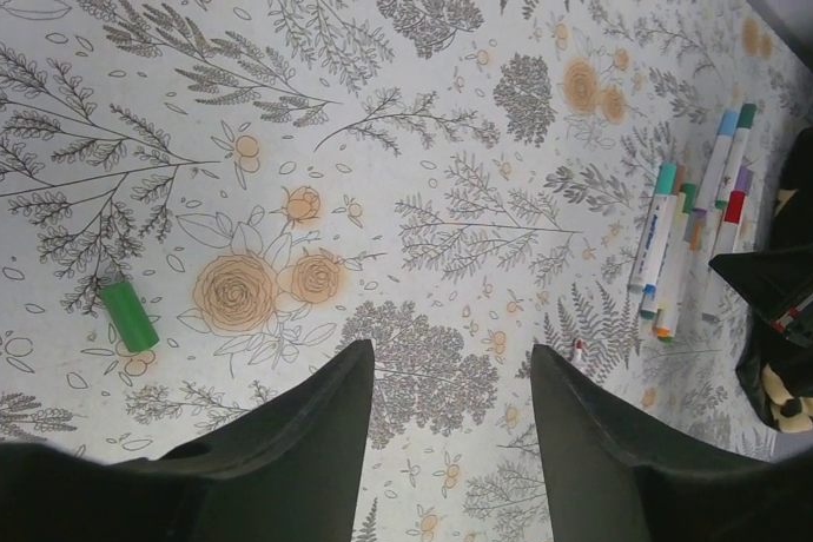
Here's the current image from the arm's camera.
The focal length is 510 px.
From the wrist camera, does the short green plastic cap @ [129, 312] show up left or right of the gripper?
Left
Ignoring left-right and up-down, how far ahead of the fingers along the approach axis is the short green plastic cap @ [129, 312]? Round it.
About 0.05m
